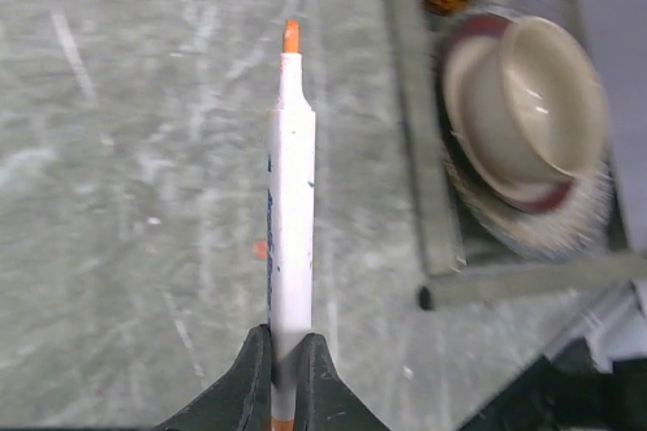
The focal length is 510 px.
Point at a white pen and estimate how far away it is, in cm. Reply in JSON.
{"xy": [292, 156], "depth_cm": 12.6}
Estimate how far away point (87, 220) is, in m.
0.299
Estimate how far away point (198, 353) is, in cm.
32.8
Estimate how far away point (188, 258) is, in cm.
33.3
